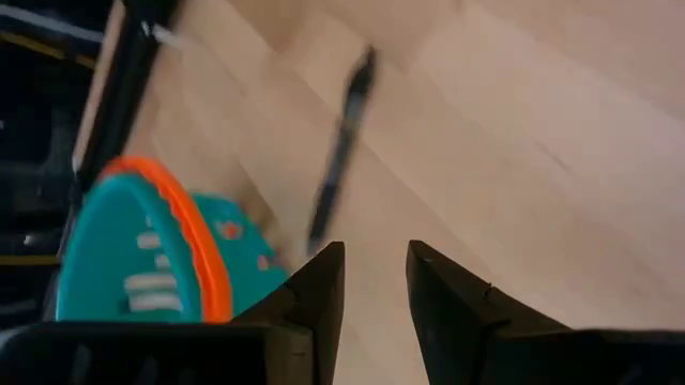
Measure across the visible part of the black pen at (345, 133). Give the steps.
Real size: about 14.5 cm
Endpoints: (310, 255), (371, 47)
Apparent size = sqrt((371 - 310)^2 + (255 - 47)^2) = 217 px
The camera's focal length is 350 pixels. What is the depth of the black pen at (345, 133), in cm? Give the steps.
Distance = focal length * real size / apparent size = 350 * 14.5 / 217 = 23.4 cm
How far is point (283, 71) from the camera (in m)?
0.27
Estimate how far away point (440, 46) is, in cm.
18.9
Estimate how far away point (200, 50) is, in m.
0.35
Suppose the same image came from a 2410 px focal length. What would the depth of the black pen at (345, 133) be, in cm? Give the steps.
Distance = focal length * real size / apparent size = 2410 * 14.5 / 217 = 161.0 cm
